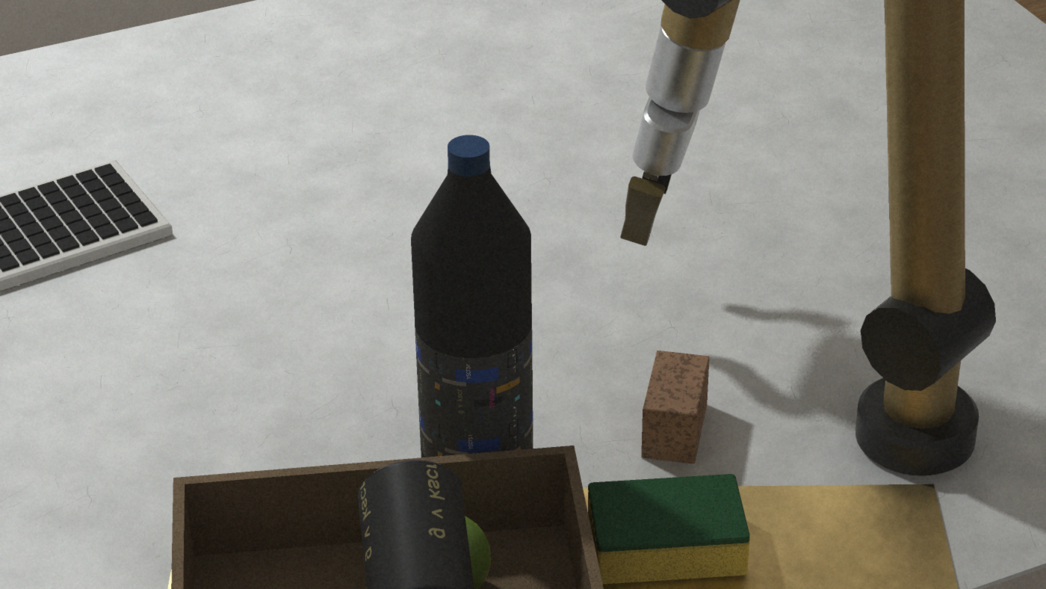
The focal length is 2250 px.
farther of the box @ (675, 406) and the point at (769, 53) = the point at (769, 53)
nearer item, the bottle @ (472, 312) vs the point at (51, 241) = the bottle @ (472, 312)
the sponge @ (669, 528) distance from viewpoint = 167 cm
